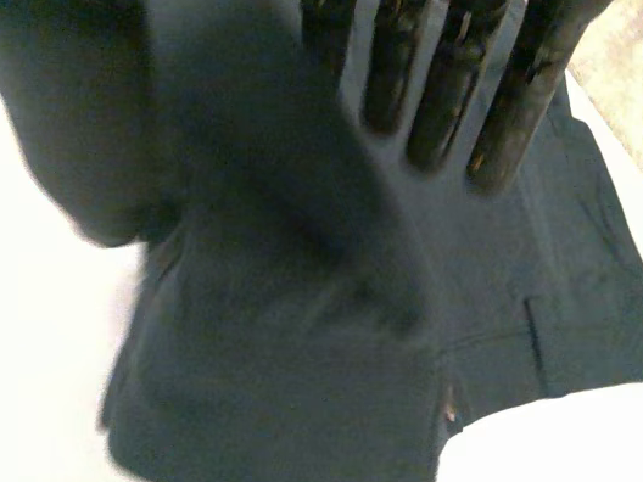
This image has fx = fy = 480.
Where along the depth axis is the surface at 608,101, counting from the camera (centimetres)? 55.3
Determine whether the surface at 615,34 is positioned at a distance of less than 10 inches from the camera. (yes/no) no
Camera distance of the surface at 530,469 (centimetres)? 25.1
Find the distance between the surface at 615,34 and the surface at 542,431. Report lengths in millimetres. 483
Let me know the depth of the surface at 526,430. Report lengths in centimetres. 26.0
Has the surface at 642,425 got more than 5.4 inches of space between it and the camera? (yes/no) yes
